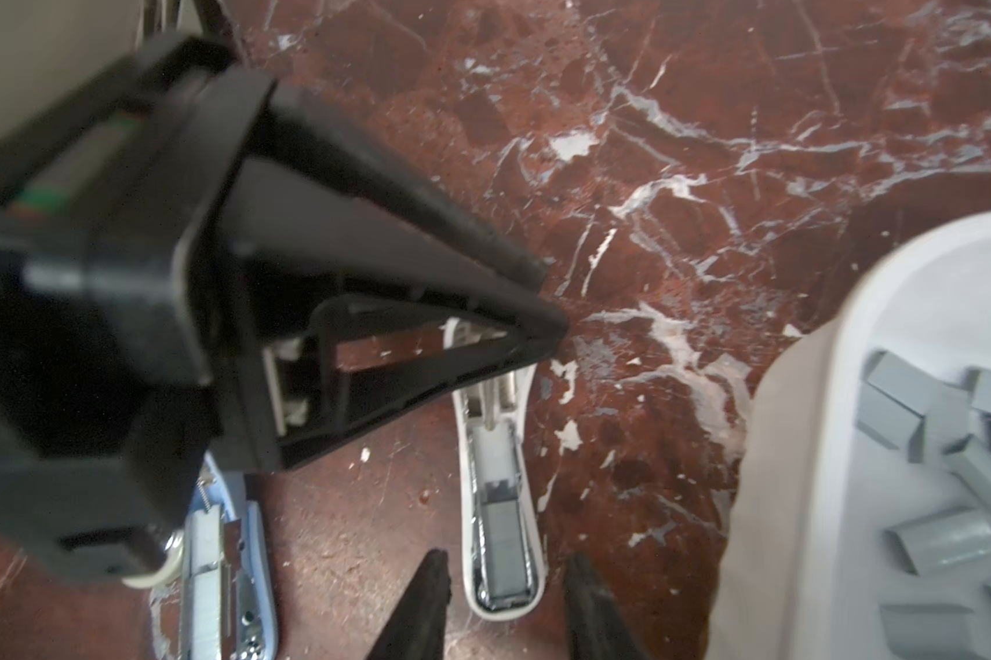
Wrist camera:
Operator: If this photo were rotated 180 degrees, which side would the white tub located at x=965, y=300 be on, right or left?
Robot: left
Operator: Hand placement for shoving the grey staple strip located at x=961, y=464 toward the gripper: right or left side of it, from the camera's view?
Robot: right
Operator: If an object at the centre and the grey staple strip located at x=961, y=464 were listed from left to right, would the grey staple strip located at x=961, y=464 be listed after or before the centre object?
Robot: after
